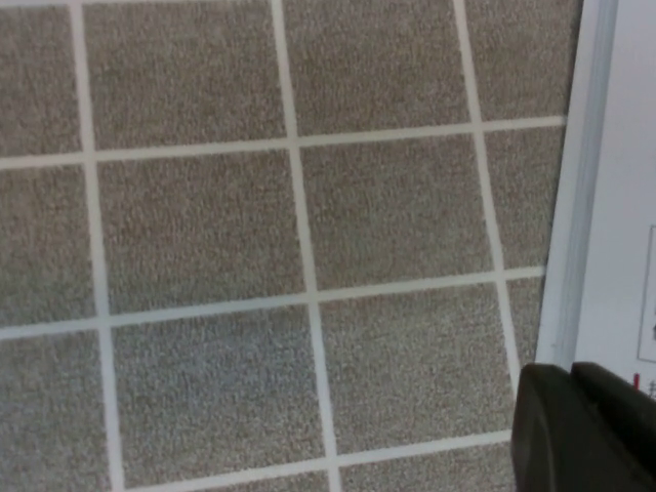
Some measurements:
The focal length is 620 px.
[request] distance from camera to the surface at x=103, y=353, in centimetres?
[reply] 16.5 cm
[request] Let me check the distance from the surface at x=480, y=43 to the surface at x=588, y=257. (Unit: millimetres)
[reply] 74 mm
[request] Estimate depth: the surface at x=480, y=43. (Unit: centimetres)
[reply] 19.5 cm
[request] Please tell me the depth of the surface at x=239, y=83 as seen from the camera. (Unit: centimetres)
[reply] 18.2 cm
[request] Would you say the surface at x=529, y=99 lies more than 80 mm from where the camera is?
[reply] yep
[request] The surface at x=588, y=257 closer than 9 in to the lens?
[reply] yep
